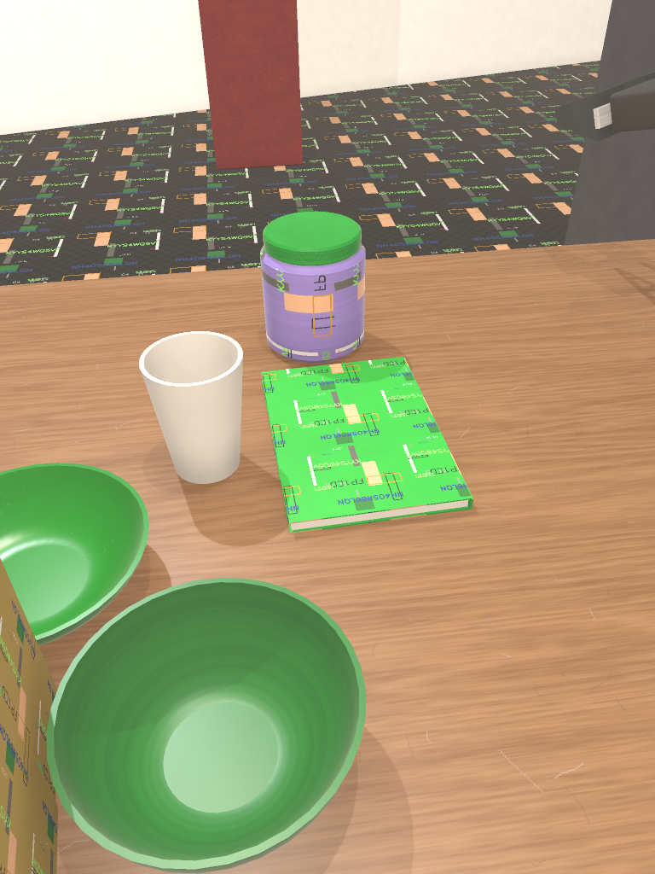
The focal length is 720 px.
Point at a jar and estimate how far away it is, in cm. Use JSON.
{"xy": [313, 286], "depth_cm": 58.3}
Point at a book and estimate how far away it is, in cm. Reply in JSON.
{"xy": [358, 445], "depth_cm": 52.7}
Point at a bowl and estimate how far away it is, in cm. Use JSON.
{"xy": [206, 725], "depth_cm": 36.4}
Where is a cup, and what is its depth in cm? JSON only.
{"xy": [197, 407], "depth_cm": 46.2}
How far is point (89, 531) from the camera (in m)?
0.47
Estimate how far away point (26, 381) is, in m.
0.62
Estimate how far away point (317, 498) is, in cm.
48.4
